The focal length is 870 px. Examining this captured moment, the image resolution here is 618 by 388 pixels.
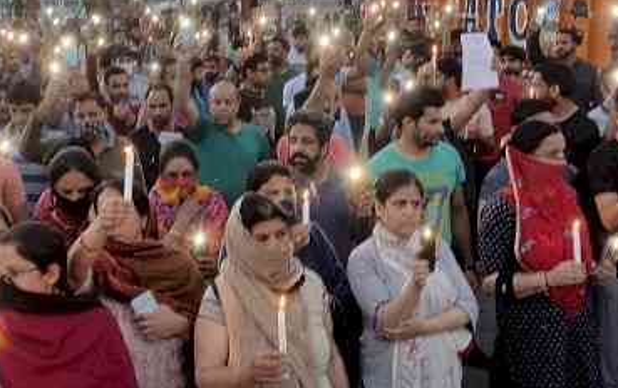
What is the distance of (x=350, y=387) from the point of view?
3.64 m

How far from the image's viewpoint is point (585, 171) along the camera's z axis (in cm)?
483

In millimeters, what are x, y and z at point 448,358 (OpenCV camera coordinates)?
(533, 637, 3420)

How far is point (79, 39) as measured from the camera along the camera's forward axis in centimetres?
760

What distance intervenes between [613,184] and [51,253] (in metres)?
2.92

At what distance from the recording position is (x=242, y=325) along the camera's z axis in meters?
2.91

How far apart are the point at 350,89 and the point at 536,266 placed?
8.61ft

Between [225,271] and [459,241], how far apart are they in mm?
2256

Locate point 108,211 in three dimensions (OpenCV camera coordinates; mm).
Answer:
(-675, 59, 2866)

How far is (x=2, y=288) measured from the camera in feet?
8.63

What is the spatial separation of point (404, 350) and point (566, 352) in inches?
34.7

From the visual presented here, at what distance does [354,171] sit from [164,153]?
1.02 m

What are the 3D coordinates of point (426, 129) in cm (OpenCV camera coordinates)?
(59, -33, 444)

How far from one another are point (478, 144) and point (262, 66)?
7.83 feet

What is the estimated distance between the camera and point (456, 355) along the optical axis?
3.46 m

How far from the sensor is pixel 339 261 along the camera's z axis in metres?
3.80

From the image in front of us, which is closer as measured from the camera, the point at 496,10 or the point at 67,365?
the point at 67,365

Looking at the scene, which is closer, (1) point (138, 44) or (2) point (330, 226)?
(2) point (330, 226)

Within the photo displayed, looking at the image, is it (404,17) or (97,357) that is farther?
(404,17)

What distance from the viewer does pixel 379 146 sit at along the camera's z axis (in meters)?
5.75

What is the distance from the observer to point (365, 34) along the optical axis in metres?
6.30

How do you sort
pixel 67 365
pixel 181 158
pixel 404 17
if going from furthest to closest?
pixel 404 17, pixel 181 158, pixel 67 365

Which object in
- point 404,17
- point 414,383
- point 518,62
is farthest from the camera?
point 404,17
